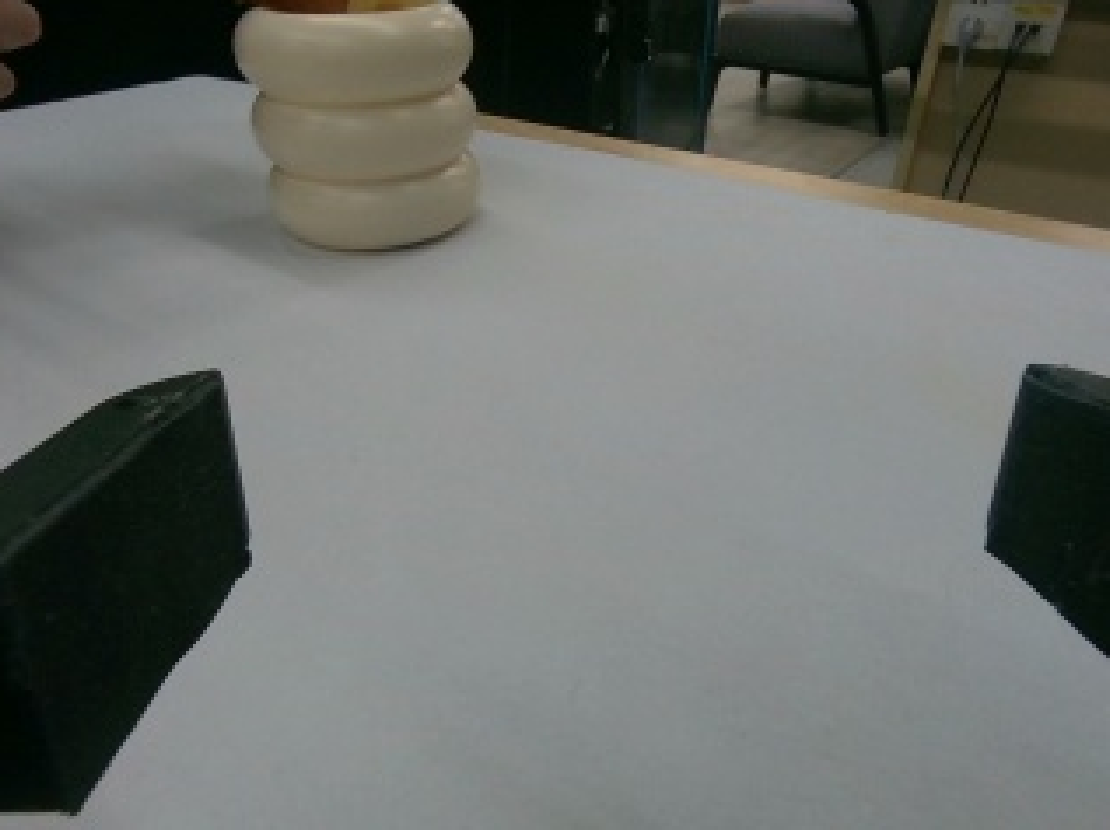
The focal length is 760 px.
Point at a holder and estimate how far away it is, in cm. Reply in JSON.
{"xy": [362, 131], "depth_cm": 32.0}
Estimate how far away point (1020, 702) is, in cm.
16.1
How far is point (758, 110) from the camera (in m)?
3.453
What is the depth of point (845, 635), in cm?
17.5
